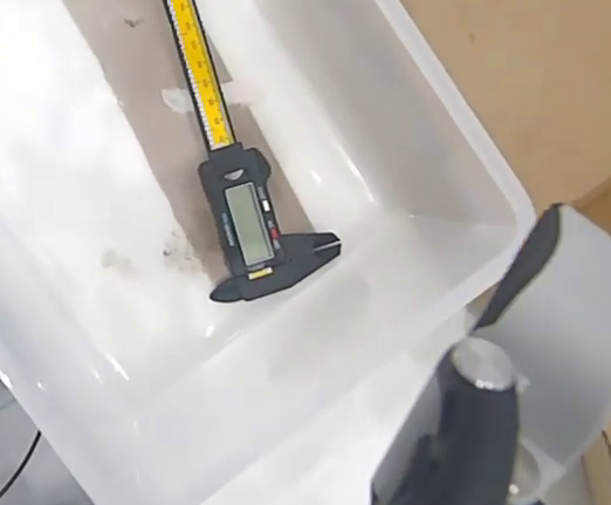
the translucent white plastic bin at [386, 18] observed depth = 212mm.
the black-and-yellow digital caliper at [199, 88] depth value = 276mm.
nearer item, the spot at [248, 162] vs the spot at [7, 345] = The spot at [7, 345].
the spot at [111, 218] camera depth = 277mm.
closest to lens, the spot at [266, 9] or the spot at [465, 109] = The spot at [465, 109].
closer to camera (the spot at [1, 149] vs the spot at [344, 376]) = The spot at [344, 376].
